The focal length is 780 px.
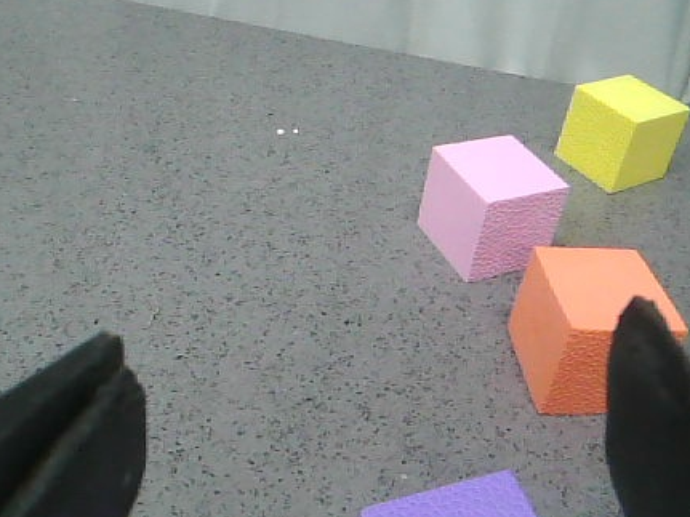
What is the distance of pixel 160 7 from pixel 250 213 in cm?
32.4

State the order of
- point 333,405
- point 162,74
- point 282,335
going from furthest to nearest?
point 162,74 → point 282,335 → point 333,405

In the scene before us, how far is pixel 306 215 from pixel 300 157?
0.068m

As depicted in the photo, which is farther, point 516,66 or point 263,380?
point 516,66

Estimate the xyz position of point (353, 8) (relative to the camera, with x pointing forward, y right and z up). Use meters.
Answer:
(0.693, 0.007, 0.223)

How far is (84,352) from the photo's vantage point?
94 millimetres

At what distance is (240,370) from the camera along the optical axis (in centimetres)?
39.0

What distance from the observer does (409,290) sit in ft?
1.476

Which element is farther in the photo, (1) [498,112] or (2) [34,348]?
(1) [498,112]

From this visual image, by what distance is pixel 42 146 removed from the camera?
0.521m

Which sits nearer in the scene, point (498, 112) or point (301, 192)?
point (301, 192)

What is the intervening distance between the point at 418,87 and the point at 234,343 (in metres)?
0.338

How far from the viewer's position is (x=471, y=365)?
408 mm

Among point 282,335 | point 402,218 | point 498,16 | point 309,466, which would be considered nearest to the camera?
point 309,466

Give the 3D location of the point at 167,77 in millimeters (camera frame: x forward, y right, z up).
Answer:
(616, -138, 141)

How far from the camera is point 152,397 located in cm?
37.1

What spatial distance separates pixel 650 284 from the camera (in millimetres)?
383

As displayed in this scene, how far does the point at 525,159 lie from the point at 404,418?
18.1 centimetres

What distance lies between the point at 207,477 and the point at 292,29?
1.575ft

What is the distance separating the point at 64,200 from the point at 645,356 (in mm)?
434

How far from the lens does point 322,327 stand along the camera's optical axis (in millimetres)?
420

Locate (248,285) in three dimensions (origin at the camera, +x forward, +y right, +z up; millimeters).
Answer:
(439, -53, -15)

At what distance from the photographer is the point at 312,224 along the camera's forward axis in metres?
0.488
